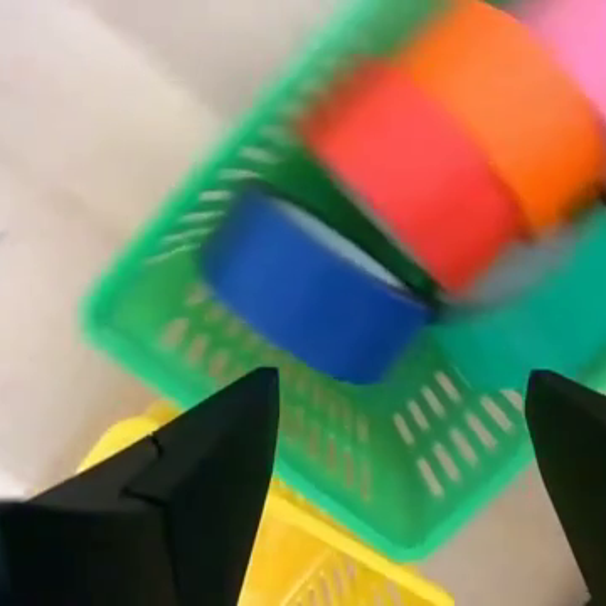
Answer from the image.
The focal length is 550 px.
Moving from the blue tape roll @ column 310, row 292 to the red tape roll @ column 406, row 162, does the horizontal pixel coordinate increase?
Yes

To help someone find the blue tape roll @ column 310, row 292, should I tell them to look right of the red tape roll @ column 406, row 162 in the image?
No

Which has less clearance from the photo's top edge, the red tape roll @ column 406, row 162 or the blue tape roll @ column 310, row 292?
The red tape roll

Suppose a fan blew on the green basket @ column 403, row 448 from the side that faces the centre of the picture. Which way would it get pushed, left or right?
Right

